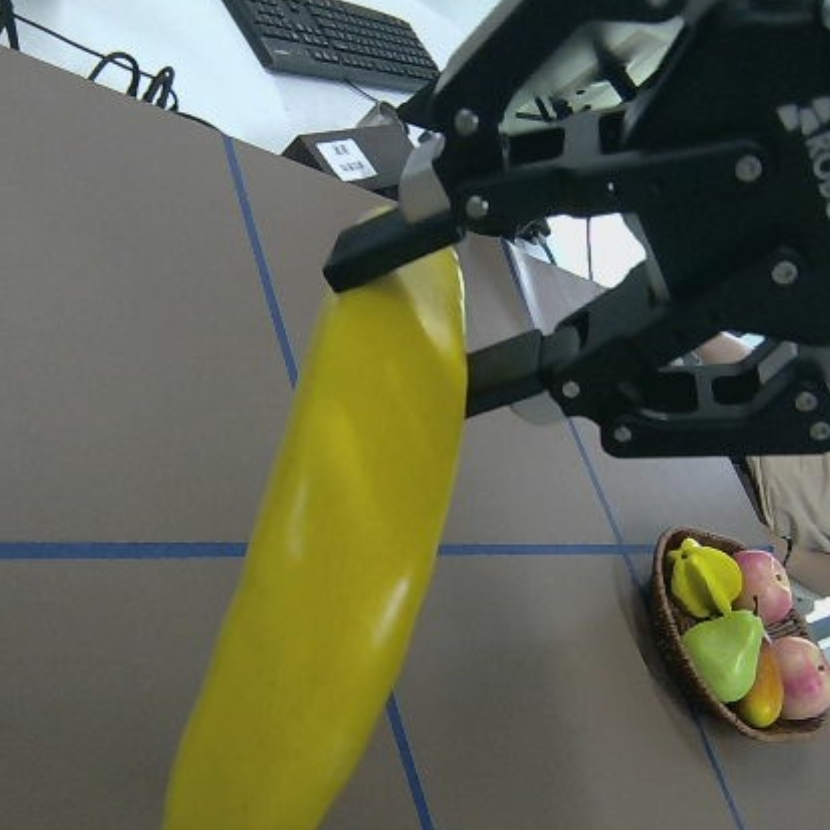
Taking the green pear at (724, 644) as reference, the banana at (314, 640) appears on the left side in the photo.
The side of the image the banana must move toward to reach the brown wicker basket at (670, 619) is the right.
the brown wicker basket at (670, 619) is the destination; in depth from the camera, the banana goes farther
